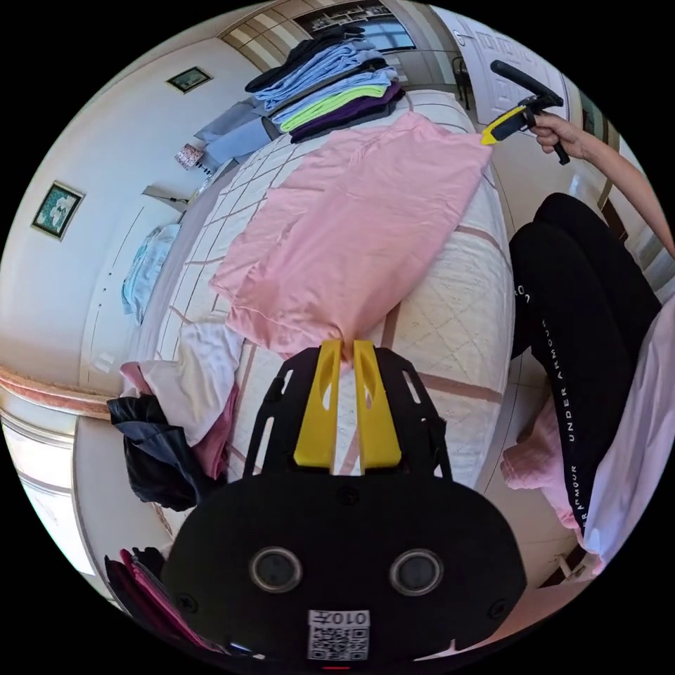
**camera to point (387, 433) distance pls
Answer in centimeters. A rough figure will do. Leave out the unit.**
7

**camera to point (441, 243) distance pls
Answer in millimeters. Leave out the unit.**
182

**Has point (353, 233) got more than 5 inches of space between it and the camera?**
yes

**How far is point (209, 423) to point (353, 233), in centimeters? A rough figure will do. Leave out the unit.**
31

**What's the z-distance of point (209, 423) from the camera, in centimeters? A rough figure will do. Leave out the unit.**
22

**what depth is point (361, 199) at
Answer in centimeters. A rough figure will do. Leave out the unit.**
23

